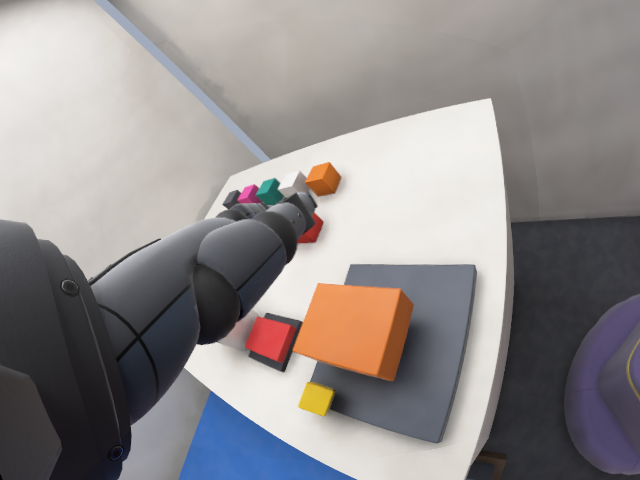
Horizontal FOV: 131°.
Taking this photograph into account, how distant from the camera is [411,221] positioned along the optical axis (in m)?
0.382

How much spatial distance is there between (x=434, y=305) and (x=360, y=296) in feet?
0.286

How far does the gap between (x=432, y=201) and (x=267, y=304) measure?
314 millimetres

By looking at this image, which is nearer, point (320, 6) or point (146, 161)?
point (320, 6)

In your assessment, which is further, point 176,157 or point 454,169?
point 176,157

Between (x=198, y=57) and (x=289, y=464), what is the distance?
52.56 inches

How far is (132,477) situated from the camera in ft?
1.947

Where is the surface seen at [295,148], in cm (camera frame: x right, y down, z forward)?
(-10.5, -39.3, 115.7)

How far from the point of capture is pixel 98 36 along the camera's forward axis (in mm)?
577

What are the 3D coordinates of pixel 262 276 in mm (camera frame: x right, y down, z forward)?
(-17, 11, 83)

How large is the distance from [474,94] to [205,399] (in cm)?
139.3

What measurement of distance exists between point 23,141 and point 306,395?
3.241ft

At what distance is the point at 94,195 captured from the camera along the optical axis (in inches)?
25.71

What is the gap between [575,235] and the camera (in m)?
0.815

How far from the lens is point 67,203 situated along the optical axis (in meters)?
0.585

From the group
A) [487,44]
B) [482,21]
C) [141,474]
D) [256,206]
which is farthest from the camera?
[141,474]

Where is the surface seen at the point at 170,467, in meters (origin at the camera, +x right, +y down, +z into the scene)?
(-0.579, 0.881, 0.719)

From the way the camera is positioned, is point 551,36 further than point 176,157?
No

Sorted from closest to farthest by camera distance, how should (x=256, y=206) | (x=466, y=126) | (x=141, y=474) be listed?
(x=256, y=206) < (x=466, y=126) < (x=141, y=474)

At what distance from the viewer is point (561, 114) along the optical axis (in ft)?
1.823

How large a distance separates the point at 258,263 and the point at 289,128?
1.085m

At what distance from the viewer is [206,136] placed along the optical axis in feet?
3.152

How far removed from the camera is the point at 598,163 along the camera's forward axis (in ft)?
1.955
